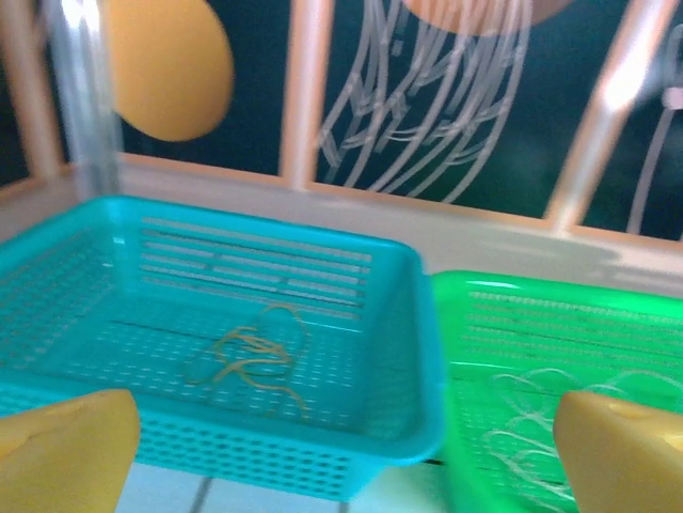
Input: lateral delta fingertips to the pale blue perforated plastic basket at (120, 289)
Output: left: 244mm
Input: Determine the axial distance between the fingertips and the green basket at (527, 341).
Output: 286mm
Input: How far is it, along the gripper's heading, from the fingertips to the pale blue perforated plastic basket at (120, 289)?
Output: 327mm
Input: how far is the green basket at (527, 341) off the gripper centerline, left or right?
Output: right: 193mm
